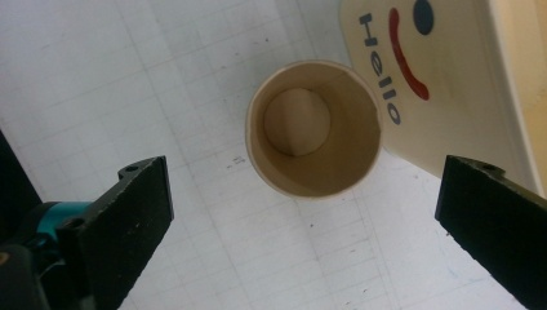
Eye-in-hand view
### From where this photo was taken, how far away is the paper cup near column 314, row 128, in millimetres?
Roughly 221 millimetres.

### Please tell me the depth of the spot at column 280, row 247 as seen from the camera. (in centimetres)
I'd estimate 24.0 centimetres.

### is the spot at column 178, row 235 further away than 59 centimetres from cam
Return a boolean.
false

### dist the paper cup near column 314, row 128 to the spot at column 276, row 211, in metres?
I get 0.075 metres.

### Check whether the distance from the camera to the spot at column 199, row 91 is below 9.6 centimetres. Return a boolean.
false

